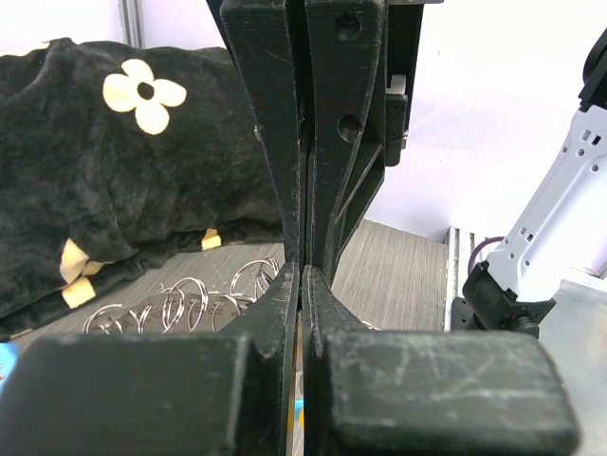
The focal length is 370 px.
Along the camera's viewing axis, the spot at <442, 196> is 73.9cm out.
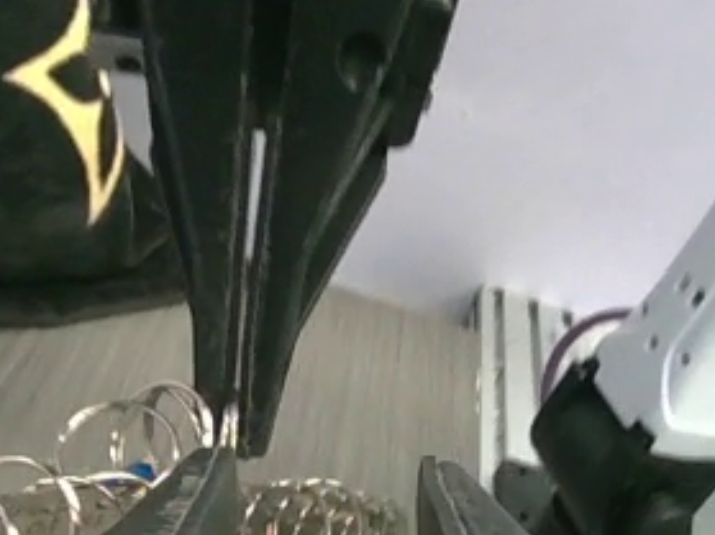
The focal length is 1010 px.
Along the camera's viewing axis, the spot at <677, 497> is 45.9cm out.
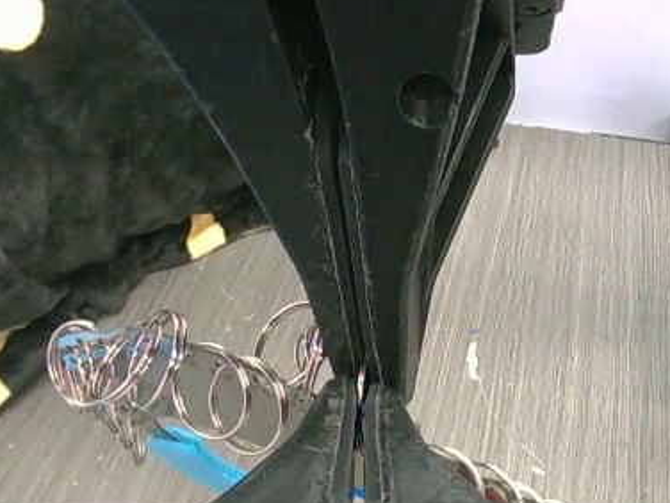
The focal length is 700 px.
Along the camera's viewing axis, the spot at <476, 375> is 47.4cm out.
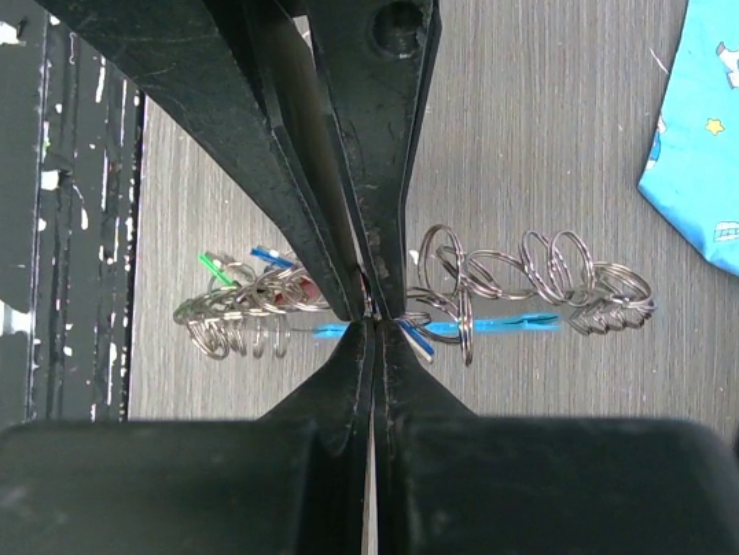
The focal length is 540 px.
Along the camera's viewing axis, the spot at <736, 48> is 39.9cm out.
